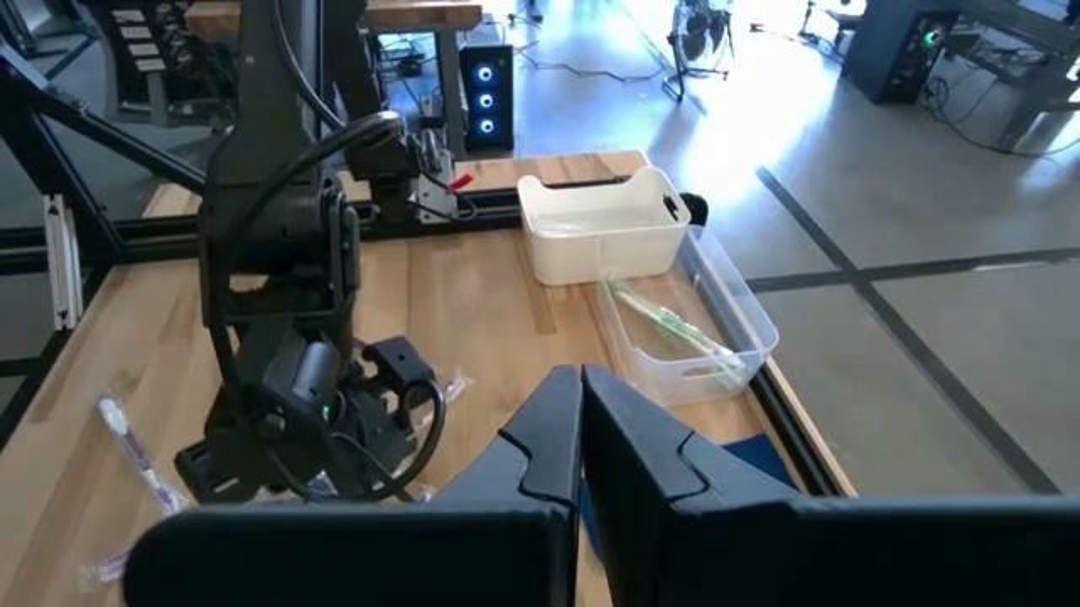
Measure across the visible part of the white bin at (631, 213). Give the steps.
Physical span ~ 20.3 cm
Edge pixels: (526, 232), (689, 214)
Apparent span = sqrt((689 - 526)**2 + (232 - 214)**2) = 164 px
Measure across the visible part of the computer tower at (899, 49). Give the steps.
Physical span ~ 43.6 cm
Edge pixels: (857, 32), (932, 63)
Apparent span = sqrt((932 - 857)**2 + (63 - 32)**2) = 81 px
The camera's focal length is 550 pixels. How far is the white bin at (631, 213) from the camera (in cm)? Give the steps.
Distance from the camera = focal length * physical span / apparent span = 550 * 20.3 / 164 = 68.1 cm
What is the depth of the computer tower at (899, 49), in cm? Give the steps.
Distance from the camera = focal length * physical span / apparent span = 550 * 43.6 / 81 = 296.0 cm
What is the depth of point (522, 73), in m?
3.355
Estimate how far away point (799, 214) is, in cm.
226.4
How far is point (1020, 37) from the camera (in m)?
2.489
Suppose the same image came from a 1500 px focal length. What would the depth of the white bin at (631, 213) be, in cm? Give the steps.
Distance from the camera = focal length * physical span / apparent span = 1500 * 20.3 / 164 = 185.7 cm
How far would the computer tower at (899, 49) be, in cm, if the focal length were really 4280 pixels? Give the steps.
Distance from the camera = focal length * physical span / apparent span = 4280 * 43.6 / 81 = 2303.8 cm
